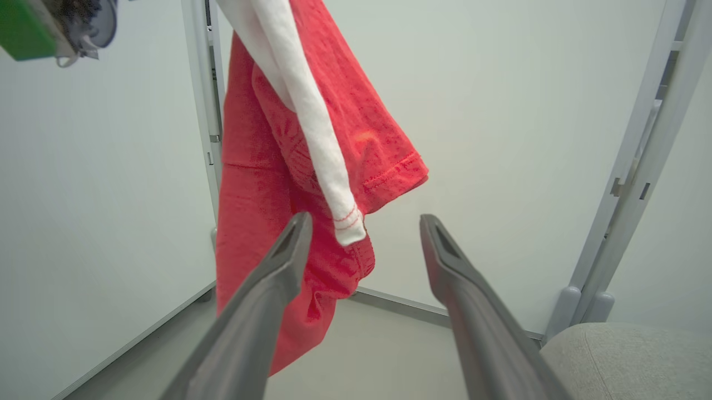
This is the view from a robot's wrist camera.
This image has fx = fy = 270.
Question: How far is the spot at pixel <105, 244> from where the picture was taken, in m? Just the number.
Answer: 0.528

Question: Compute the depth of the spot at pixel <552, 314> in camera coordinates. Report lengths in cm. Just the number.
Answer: 64.9

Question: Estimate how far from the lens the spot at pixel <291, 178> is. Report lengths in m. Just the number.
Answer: 0.164

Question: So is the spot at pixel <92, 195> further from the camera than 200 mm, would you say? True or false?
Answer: true

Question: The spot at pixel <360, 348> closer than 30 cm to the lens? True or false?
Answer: false

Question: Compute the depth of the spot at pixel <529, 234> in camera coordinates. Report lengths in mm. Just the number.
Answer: 618

